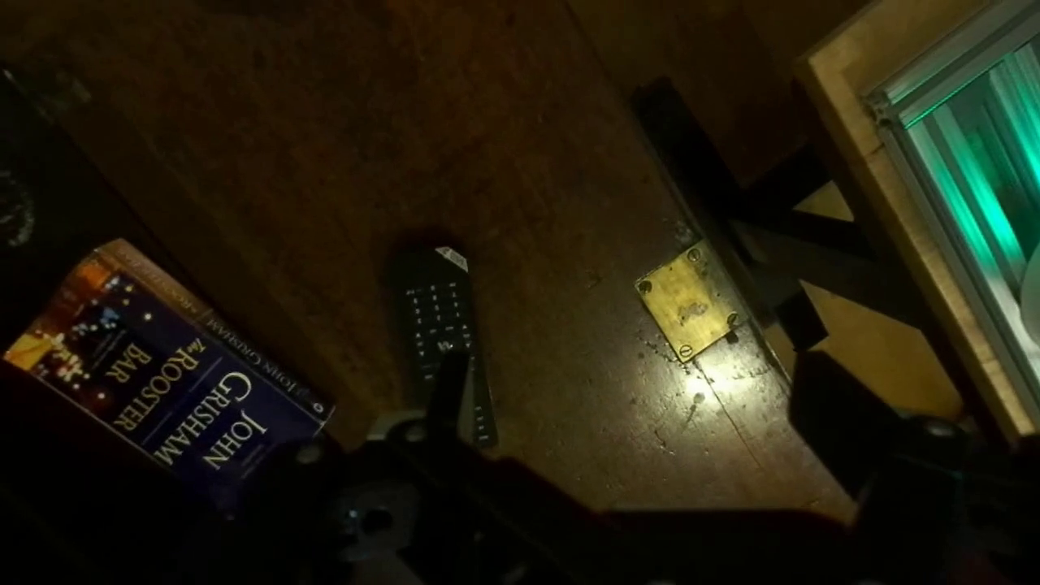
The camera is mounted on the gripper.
Prompt: When adding a border on one side to centre the book, which side gets the border, right or left?
Response: Left

Prompt: If you swept your gaze across the photo from one side edge to the other, which edge, left or right, should you start from to reach the book as late as possible?
Response: Right

